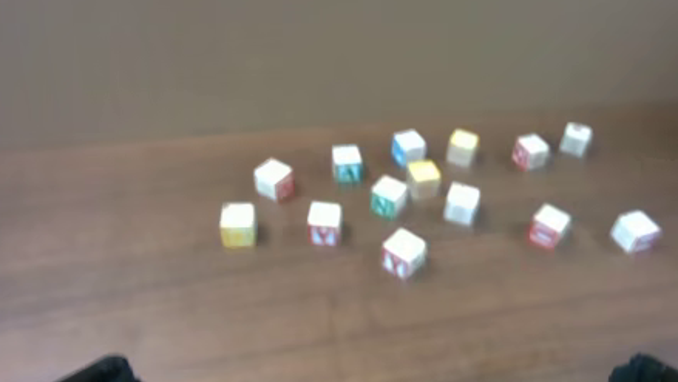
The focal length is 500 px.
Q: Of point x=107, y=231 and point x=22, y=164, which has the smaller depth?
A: point x=107, y=231
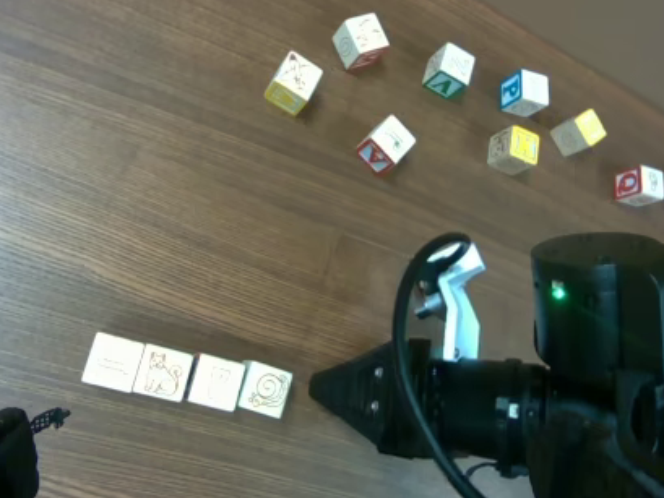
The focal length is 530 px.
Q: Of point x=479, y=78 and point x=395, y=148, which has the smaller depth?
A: point x=395, y=148
